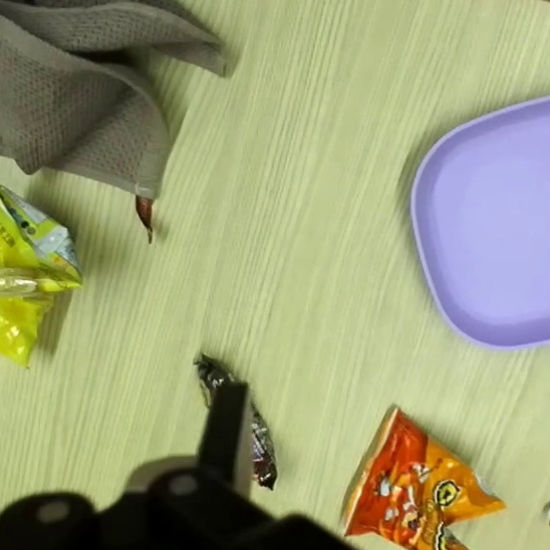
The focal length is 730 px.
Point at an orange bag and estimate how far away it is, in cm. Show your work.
Location: (420, 490)
Opposite edges: (360, 465), (466, 520)
Size in the image = √((466 − 360)² + (520 − 465)²) = 119 px
Real size ≈ 9.9 cm
Distance = focal length × real size ÷ size in the image = 730 × 9.9 ÷ 119 = 60.7 cm
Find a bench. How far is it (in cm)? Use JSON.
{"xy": [284, 223], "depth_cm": 59.7}
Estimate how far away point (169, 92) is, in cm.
57.7
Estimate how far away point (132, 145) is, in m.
0.584
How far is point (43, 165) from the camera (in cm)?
57.2
